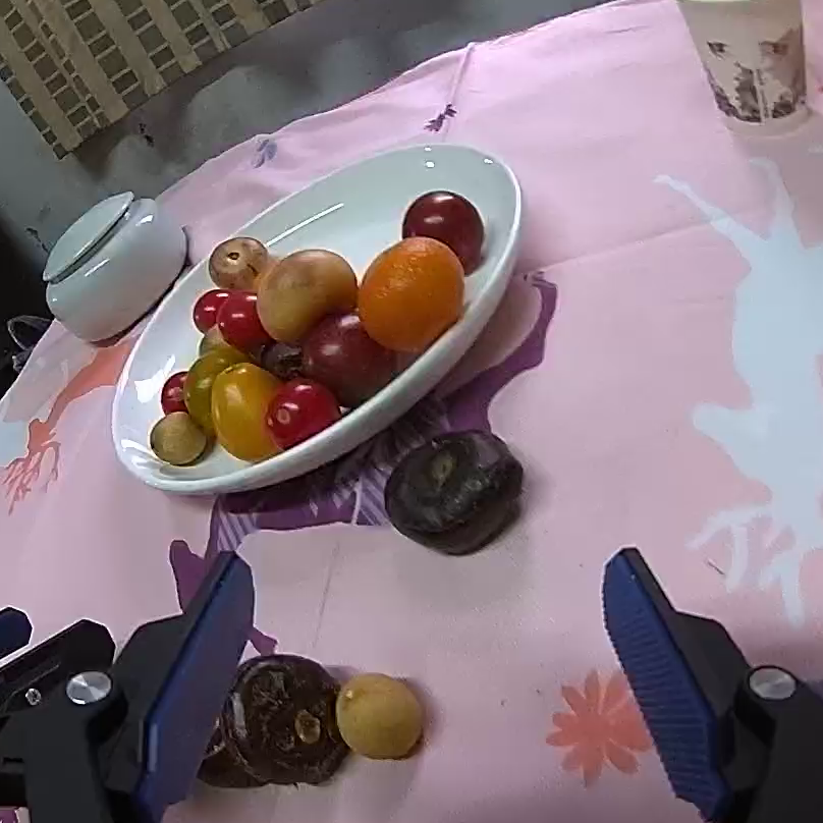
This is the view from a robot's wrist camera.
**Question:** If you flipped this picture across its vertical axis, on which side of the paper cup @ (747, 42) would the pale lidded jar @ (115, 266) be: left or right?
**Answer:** right

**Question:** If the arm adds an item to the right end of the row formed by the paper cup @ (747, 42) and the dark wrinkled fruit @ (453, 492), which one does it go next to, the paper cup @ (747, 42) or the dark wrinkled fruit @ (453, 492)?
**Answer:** the paper cup

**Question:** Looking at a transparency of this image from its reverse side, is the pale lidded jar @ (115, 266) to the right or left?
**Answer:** right

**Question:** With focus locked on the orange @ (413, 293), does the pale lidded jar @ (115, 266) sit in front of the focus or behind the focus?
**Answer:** behind the focus

